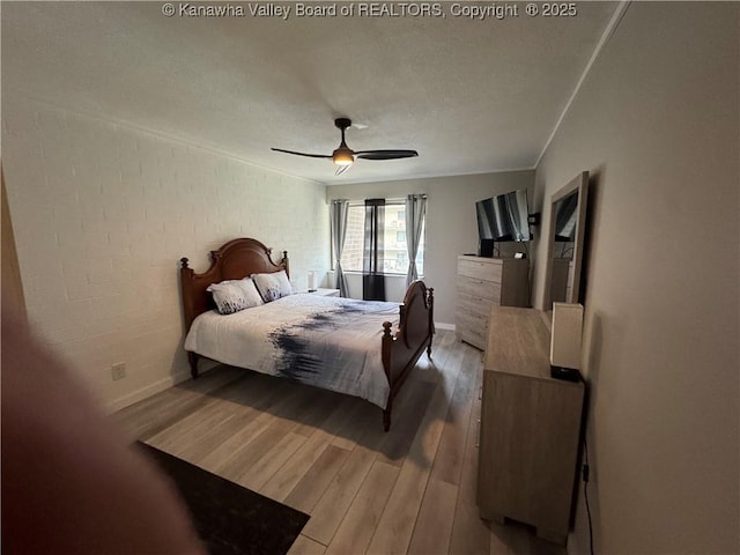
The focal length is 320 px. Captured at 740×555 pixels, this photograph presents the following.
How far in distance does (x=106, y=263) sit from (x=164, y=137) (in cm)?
120

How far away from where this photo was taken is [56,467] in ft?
0.73

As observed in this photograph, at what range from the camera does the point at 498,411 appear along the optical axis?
152 cm

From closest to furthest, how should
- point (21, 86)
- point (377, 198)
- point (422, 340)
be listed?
point (21, 86), point (422, 340), point (377, 198)

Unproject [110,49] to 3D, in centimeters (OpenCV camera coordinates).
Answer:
(-127, -112, 155)

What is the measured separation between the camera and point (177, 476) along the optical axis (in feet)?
6.25

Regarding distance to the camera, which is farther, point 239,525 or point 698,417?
point 239,525

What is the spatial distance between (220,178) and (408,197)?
253 cm

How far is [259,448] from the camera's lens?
2.15m

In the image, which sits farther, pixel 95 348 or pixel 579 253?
pixel 95 348

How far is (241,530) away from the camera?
1.58 metres

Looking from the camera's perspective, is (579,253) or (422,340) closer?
(579,253)

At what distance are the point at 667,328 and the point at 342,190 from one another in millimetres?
4826

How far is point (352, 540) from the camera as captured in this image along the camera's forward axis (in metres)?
1.52

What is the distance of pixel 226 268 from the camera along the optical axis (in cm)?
343

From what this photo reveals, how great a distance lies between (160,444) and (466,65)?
3.05 metres

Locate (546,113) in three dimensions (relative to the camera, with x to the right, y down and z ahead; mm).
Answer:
(1293, -1199, 2320)

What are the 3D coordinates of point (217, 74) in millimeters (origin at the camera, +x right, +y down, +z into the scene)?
(-848, -1132, 1766)

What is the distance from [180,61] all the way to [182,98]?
515mm

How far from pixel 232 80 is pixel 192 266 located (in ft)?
6.32

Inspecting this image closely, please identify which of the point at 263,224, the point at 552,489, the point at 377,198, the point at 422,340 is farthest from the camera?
the point at 377,198

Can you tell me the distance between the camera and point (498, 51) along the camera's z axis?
1565 millimetres

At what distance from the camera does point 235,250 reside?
3.55m
